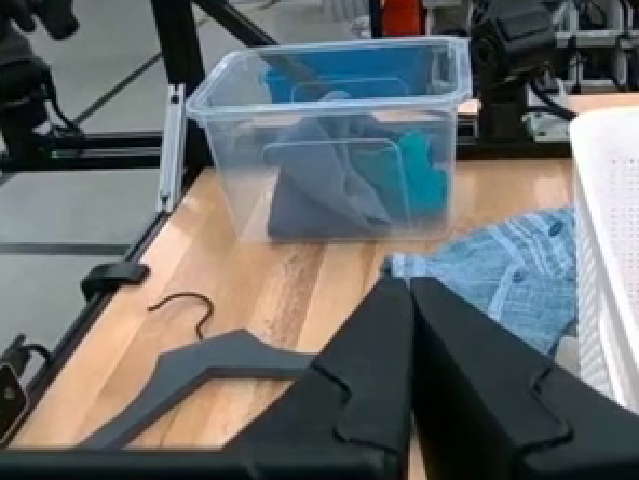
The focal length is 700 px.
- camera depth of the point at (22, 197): 2.81 m.
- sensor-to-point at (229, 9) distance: 0.75 m.
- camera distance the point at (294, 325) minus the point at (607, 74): -1.72 m.
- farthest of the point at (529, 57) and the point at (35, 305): The point at (35, 305).
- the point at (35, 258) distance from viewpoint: 2.40 m.
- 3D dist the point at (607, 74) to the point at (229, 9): 1.91 m.
